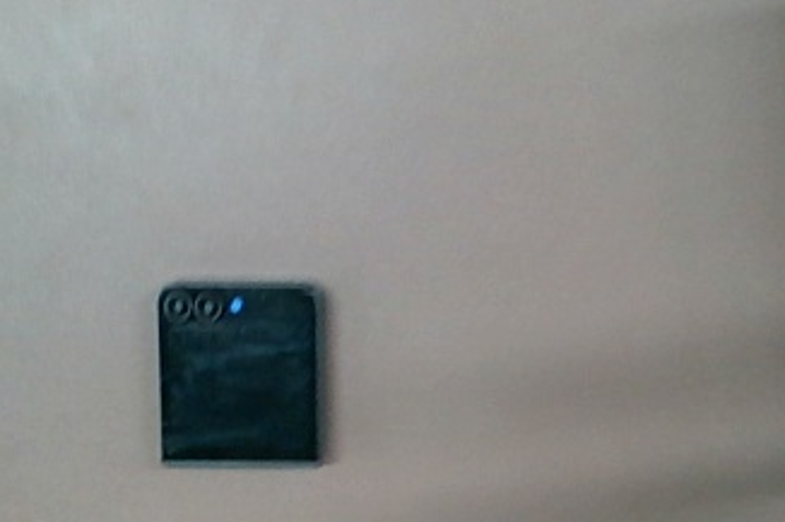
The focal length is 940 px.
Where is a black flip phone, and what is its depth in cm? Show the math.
Pixel: (242, 347)
Edge pixels: (239, 285), (239, 463)
Apparent size = 463 - 285 = 178 px
True size ≈ 8.1 cm
Depth = focal length · true size / apparent size = 940 · 8.1 / 178 = 42.8 cm
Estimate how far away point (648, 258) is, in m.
0.416
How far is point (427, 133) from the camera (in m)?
0.409
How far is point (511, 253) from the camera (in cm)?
41.6
